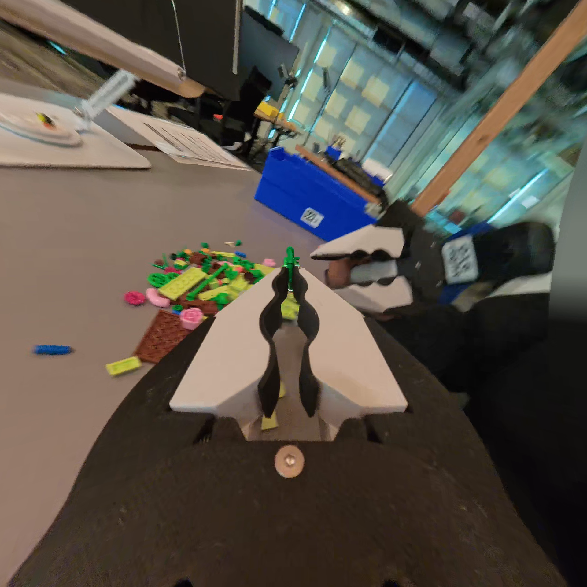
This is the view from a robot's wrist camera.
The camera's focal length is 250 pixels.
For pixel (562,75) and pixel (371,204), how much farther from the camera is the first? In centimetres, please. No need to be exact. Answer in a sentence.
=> Along the optical axis, pixel (562,75) is offset behind pixel (371,204) by 107 centimetres.
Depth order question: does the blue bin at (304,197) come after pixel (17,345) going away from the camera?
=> Yes.
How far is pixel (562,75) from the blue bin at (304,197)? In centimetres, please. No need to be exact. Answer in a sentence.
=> Taking depth into account, pixel (562,75) and the blue bin at (304,197) are 425 centimetres apart.
